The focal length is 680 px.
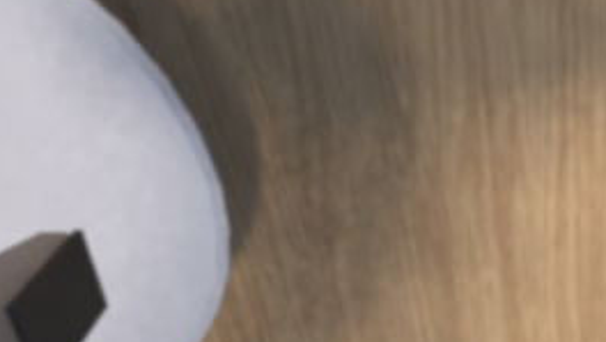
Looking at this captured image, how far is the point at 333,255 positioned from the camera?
219mm

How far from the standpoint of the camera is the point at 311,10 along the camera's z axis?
0.178m

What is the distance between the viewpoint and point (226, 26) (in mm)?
186

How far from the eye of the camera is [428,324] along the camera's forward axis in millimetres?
228

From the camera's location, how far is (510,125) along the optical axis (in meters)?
0.183
